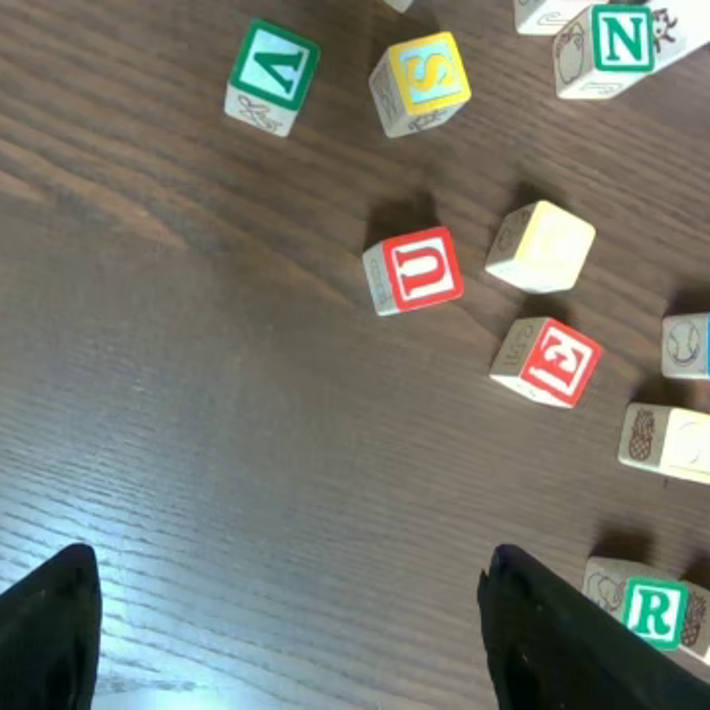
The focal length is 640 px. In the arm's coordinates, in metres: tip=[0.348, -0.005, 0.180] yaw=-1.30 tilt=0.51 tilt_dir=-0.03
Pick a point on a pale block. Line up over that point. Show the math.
Pale block: at (604, 42)
Where the gripper would land: (213, 444)
Error right in the image ≈ 0.164 m
Error up in the image ≈ 0.176 m
Image right, in the arm's axes = (cos(yaw), sin(yaw)) = (cos(-1.30), sin(-1.30)) = (0.267, -0.964)
Image up, in the arm's axes = (-sin(yaw), cos(yaw)) = (0.964, 0.267)
Move = error right × image right + error up × image up = 0.164 × (0.267, -0.964) + 0.176 × (0.964, 0.267) = (0.213, -0.111) m
Target = tip + move = (0.348, -0.005) + (0.213, -0.111) = (0.561, -0.116) m
Length of the move = √(0.213² + (-0.111)²) = 0.240 m
Lined up to begin with (within 0.02 m)? 0.240 ≥ 0.02, so no
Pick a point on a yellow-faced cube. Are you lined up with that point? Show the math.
Yellow-faced cube: at (421, 87)
Where the gripper would land: (213, 444)
Error right in the image ≈ 0.081 m
Error up in the image ≈ 0.150 m
Image right, in the arm's axes = (cos(yaw), sin(yaw)) = (cos(-1.30), sin(-1.30)) = (0.267, -0.964)
Image up, in the arm's axes = (-sin(yaw), cos(yaw)) = (0.964, 0.267)
Move = error right × image right + error up × image up = 0.081 × (0.267, -0.964) + 0.150 × (0.964, 0.267) = (0.166, -0.038) m
Target = tip + move = (0.348, -0.005) + (0.166, -0.038) = (0.514, -0.043) m
Length of the move = √(0.166² + (-0.038)²) = 0.170 m
Lined up (within 0.02 m)? 0.170 ≥ 0.02, so no
